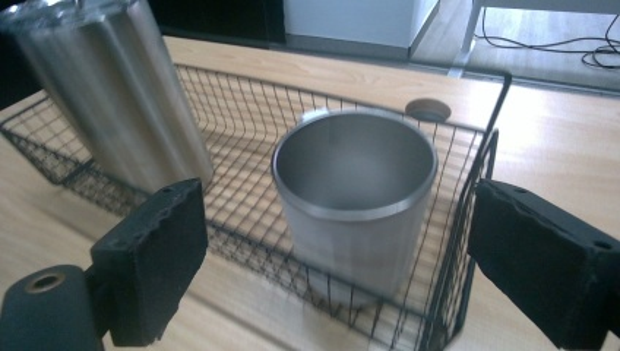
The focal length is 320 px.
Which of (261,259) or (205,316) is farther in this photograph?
(261,259)

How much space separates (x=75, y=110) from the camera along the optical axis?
21.5cm

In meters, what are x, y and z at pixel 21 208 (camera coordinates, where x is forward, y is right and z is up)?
(0.312, -0.285, -0.033)

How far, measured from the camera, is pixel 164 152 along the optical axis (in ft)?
0.848

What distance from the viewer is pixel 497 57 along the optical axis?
174.1cm

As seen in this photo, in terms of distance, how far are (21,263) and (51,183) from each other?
8.8 cm

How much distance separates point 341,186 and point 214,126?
21.0 cm

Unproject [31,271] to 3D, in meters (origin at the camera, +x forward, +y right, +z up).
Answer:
(0.259, -0.228, -0.079)

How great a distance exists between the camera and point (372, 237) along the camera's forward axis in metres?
0.154

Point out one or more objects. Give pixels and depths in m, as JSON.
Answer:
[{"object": "open steel cup", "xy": [356, 201], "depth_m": 0.244}]

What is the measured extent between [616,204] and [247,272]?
297mm

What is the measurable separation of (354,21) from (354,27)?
0.032 m

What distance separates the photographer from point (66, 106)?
0.700ft

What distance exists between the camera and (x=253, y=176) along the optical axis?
31.1cm

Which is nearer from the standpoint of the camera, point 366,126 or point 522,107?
point 366,126

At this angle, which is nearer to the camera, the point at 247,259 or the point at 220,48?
the point at 247,259

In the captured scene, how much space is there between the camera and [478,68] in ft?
5.504

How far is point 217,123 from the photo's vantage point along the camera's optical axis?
384mm
